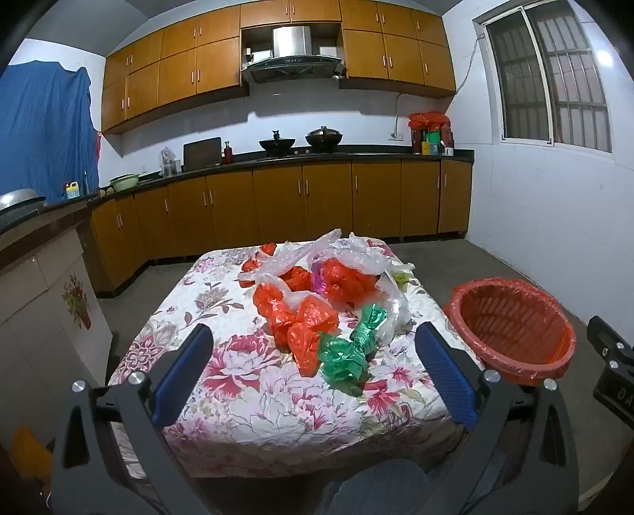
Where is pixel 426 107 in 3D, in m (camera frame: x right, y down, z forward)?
(1.204, -1.624, 2.054)

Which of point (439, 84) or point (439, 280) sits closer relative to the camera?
point (439, 280)

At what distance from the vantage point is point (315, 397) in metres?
0.252

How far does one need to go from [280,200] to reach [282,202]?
0.95 inches

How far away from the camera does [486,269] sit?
4.911 feet

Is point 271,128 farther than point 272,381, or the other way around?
point 271,128

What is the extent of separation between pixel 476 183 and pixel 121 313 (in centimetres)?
302.5

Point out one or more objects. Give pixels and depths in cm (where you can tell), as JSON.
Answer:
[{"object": "orange-red bag", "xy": [301, 329], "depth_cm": 31.6}, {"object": "green bag", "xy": [351, 353], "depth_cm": 27.8}, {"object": "barred window", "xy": [551, 79]}]

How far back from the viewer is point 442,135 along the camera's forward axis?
76.80 inches

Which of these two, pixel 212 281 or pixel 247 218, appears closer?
pixel 212 281

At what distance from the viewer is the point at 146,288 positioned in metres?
1.576

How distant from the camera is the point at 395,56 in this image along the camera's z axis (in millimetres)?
1533

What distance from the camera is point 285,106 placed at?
2.008 metres

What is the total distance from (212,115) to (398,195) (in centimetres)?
193.9

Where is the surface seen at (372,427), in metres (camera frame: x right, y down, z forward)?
(0.063, 0.185, 0.215)

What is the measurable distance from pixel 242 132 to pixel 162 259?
1438 millimetres

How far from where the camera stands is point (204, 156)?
206.7cm

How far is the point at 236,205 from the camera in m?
1.805
